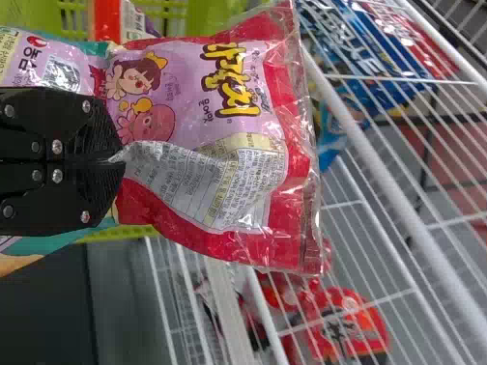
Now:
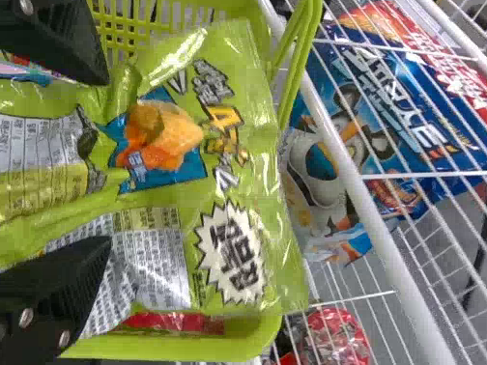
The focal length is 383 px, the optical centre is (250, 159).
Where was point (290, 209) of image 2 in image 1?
hidden
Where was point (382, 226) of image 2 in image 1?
[341, 103]
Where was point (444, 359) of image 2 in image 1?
[383, 171]
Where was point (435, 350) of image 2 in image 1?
[377, 167]
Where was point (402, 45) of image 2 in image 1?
out of view
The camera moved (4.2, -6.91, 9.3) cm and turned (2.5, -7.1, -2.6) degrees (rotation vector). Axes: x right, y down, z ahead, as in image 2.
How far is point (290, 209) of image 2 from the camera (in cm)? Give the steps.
Same point in image 1: hidden, so can't triangulate
Estimated depth ~ 51.7 cm
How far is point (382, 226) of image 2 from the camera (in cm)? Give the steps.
Same point in image 1: (341, 103)
Lens distortion: small
With the camera's turn undone = (341, 103) rotated by (-2.5, 7.1, 2.6) degrees = (394, 124)
Disparity in y = 124 - 226 = -102 px
Pixels from centre = 124 - 159 = -35 px
Depth = (focal length * move down - pixels from centre * move ahead) / disparity = (383 * (-6.91) - (-35) * 9.3) / (-102) = (-2646.53 - (-325.5)) / (-102) = -2321.03 / (-102) = 22.8 cm
